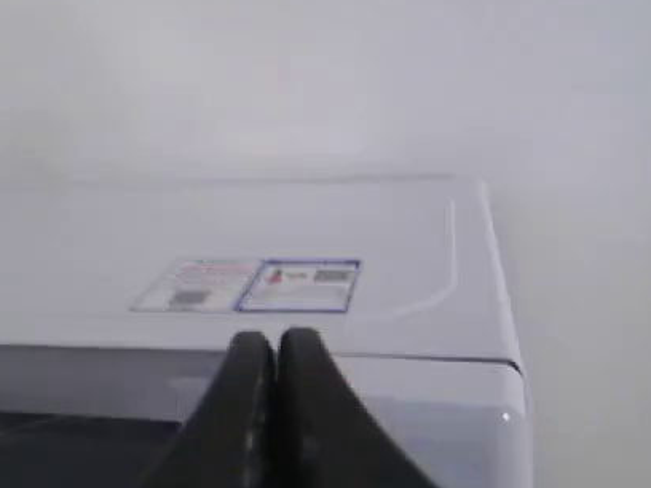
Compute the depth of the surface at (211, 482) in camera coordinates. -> Looks like 7.8 centimeters.
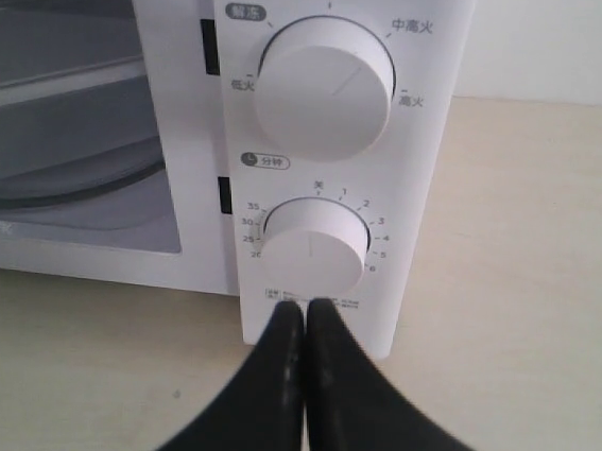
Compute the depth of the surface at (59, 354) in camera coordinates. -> Looks like 31.6 centimeters.
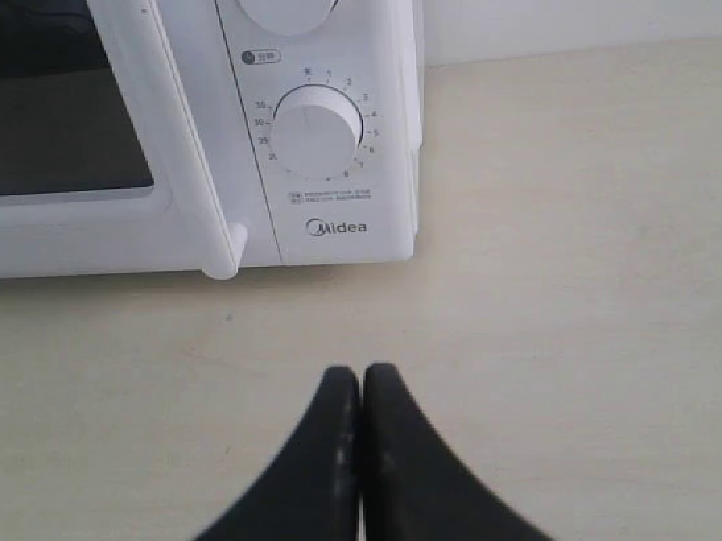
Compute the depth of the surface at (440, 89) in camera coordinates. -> Looks like 60.9 centimeters.
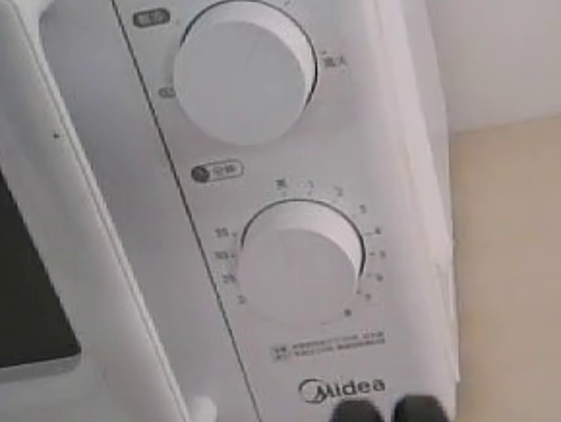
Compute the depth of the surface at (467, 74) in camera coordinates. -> Looks like 66.0 centimeters.
